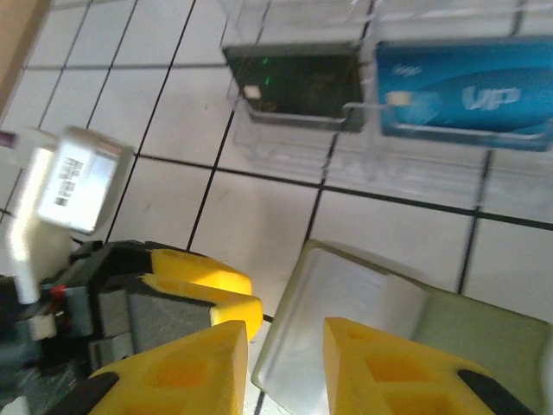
real distance the dark card at (298, 82) to the surface at (290, 201): 8.5 centimeters
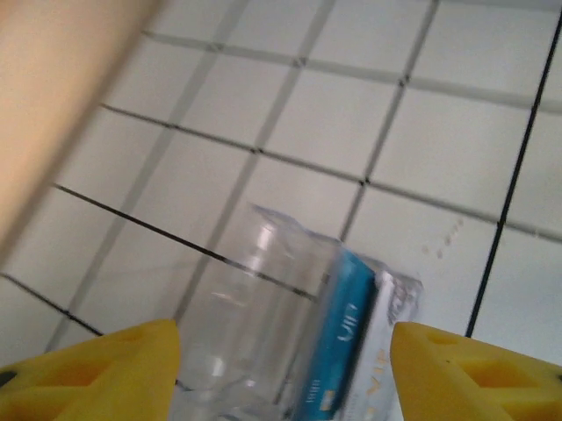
real distance the surface at (363, 387) to the surface at (53, 203): 34.1 centimeters
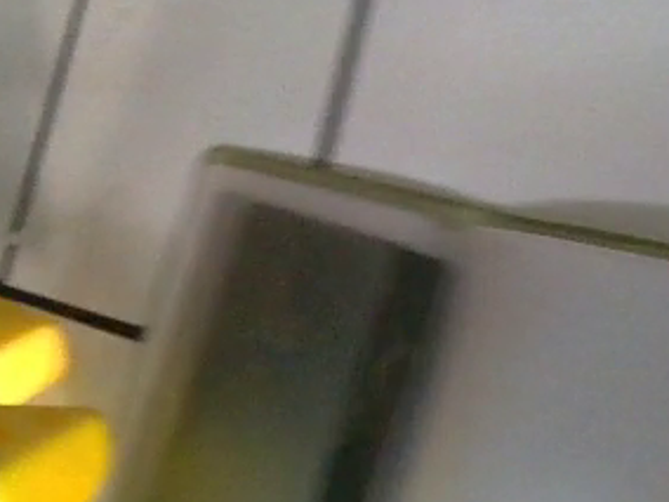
real distance the dark card at (272, 378) to the pale inner leaf at (625, 448): 7.2 centimeters
